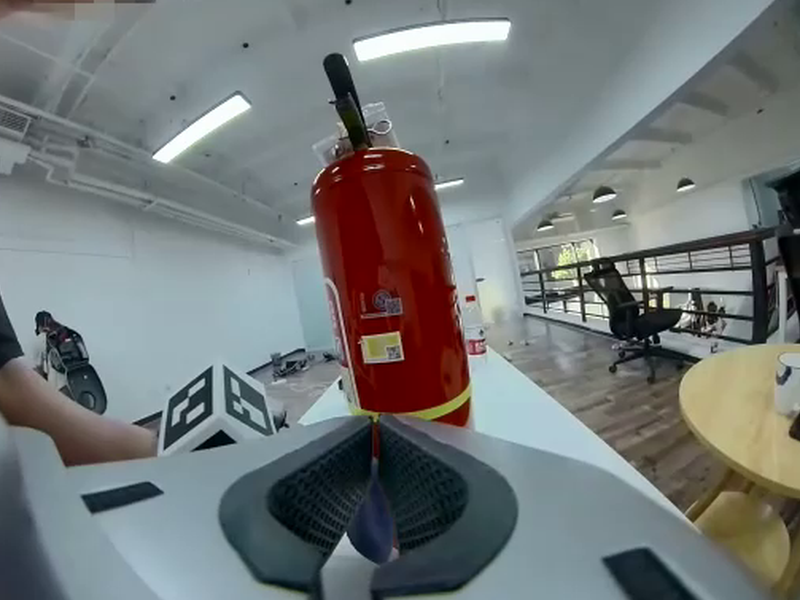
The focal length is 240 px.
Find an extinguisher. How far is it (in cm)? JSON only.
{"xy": [388, 279], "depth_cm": 18.5}
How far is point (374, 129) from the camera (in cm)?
22.8
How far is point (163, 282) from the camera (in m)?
2.804
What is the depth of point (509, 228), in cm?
475.9
